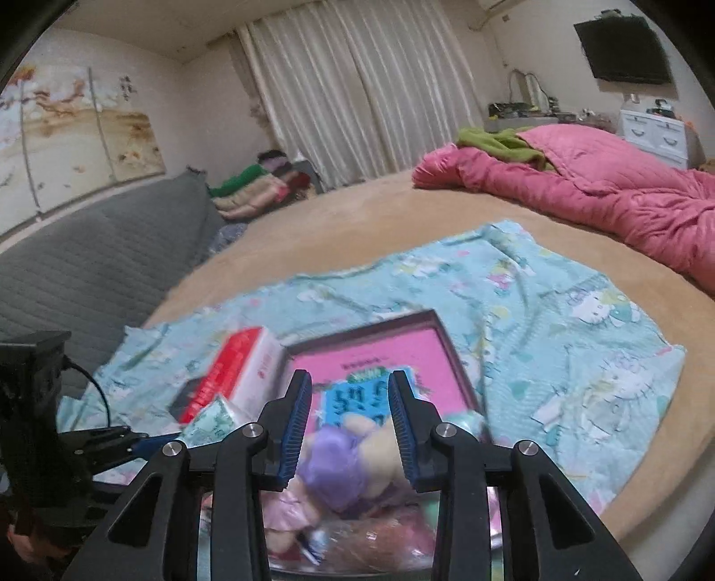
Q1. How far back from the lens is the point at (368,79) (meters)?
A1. 2.084 meters.

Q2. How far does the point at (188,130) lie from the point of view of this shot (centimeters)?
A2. 188.0 centimeters.

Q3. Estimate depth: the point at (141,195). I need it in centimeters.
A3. 108.7 centimeters.

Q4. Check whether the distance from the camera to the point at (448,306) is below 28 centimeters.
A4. Nope.

